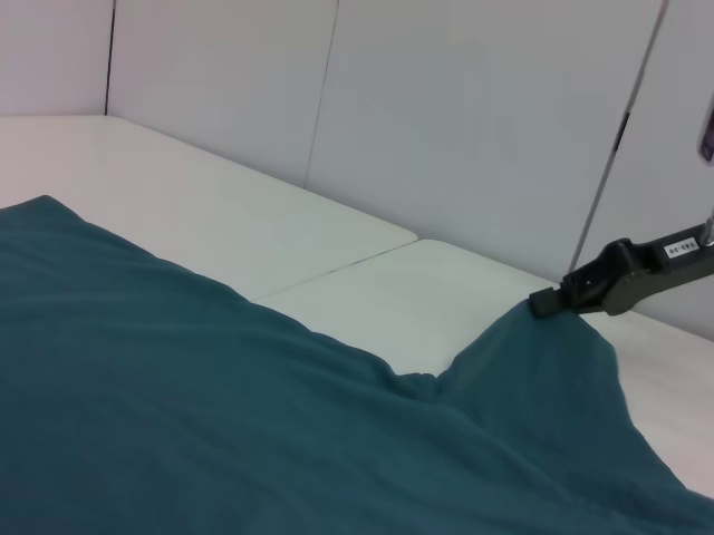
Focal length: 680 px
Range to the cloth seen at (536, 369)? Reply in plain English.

Estimated at 550 mm.

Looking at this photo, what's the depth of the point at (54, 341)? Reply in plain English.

About 461 mm.

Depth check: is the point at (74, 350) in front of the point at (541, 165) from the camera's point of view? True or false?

true

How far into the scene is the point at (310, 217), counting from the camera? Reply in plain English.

Around 856 mm.

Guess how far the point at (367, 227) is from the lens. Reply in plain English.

Roughly 867 mm from the viewpoint.

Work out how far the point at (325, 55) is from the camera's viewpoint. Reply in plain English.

Roughly 926 mm.

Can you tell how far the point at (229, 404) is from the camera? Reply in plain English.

Around 434 mm.

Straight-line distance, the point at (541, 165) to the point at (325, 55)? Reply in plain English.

That's roughly 331 mm.

